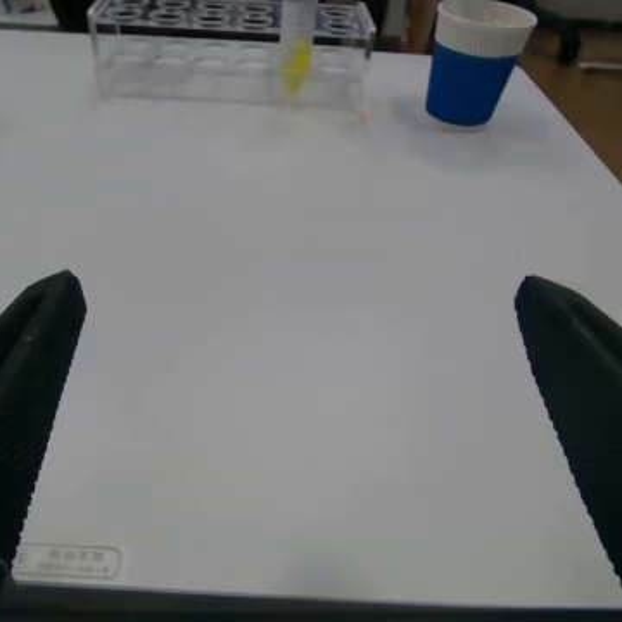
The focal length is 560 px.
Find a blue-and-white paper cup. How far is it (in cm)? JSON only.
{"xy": [482, 26], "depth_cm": 42.5}
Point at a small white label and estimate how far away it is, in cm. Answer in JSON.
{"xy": [49, 560], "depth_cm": 20.7}
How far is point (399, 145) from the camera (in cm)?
46.8
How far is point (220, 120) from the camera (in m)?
0.49
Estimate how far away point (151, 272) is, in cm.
33.4
